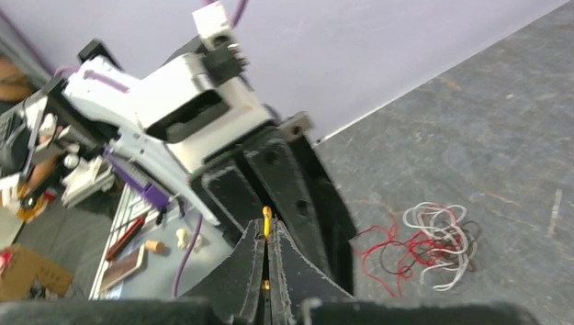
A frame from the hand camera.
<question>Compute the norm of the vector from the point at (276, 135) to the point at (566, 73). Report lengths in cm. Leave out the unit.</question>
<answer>59.2</answer>
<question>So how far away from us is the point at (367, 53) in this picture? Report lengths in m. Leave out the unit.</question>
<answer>0.817</answer>
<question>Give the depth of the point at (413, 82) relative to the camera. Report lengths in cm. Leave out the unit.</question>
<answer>86.4</answer>
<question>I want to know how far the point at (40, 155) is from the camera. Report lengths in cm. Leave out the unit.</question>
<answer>84.7</answer>
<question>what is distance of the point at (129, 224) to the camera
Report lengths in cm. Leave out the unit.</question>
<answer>107.3</answer>
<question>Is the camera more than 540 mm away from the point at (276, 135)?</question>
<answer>No.</answer>
